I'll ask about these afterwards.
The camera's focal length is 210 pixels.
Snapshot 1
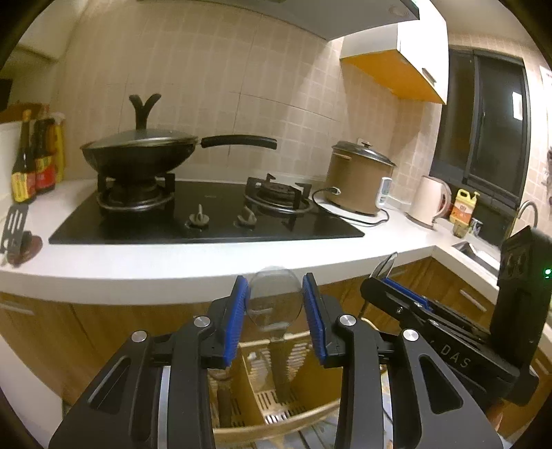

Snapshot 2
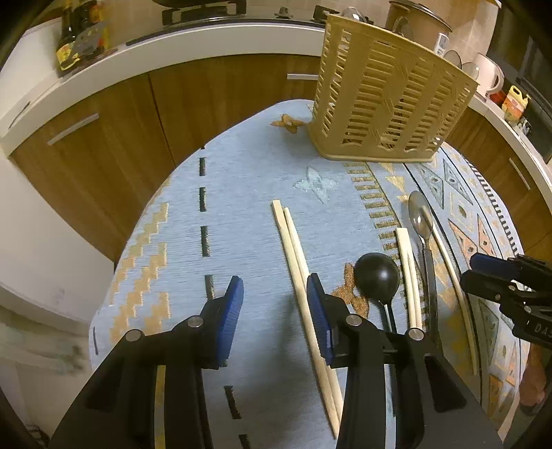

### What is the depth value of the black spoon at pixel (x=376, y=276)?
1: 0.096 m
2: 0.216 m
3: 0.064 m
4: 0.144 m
4

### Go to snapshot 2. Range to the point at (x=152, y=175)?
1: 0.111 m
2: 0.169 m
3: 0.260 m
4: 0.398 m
4

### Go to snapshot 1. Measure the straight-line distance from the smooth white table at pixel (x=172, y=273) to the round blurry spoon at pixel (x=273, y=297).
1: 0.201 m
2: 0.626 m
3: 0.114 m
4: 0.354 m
1

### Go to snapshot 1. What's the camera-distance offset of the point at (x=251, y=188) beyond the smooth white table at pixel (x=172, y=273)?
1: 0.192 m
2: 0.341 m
2

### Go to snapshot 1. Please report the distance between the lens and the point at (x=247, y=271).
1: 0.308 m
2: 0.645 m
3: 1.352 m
1

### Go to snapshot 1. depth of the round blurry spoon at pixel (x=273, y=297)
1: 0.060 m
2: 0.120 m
2

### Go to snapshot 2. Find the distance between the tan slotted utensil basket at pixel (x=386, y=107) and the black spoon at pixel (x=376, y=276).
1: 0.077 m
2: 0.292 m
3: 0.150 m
3

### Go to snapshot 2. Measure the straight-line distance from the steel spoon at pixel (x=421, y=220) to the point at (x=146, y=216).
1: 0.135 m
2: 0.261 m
2

